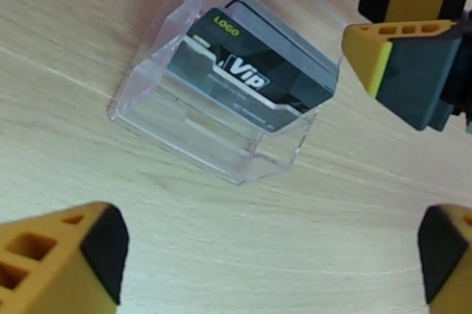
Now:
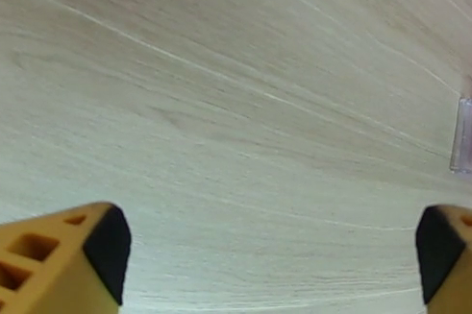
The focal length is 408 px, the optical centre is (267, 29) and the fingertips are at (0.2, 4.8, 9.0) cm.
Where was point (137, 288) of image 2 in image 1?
out of view
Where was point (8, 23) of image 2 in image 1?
out of view
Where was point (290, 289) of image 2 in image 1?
out of view
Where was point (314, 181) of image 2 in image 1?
[312, 234]
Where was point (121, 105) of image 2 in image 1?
[109, 171]
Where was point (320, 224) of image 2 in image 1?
[317, 275]
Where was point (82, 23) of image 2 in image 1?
[64, 86]
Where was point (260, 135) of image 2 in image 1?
[255, 195]
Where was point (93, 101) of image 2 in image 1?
[80, 168]
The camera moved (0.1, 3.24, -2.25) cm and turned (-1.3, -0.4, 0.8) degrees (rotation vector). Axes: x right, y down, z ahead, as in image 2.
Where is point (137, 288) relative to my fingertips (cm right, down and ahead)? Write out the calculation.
Same point in image 1: out of view, so can't triangulate
Estimated depth: about 21.8 cm
Right of the camera: about -8.8 cm
Down from the camera: about 17.4 cm
From the fingertips = (right, down, depth) - fingertips = (-8.8, 17.4, 21.8) - (0.2, 4.8, 9.0) = (-9.0, 12.6, 12.8) cm
Is that point where the fingertips would close? no
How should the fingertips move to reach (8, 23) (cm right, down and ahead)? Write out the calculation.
Same point in image 1: out of view, so can't triangulate
Estimated depth: about 19.9 cm
Right of the camera: about -15.2 cm
Down from the camera: about -0.4 cm
From the fingertips = (right, down, depth) - fingertips = (-15.2, -0.4, 19.9) - (0.2, 4.8, 9.0) = (-15.4, -5.2, 10.9) cm
Is that point where the fingertips would close? no
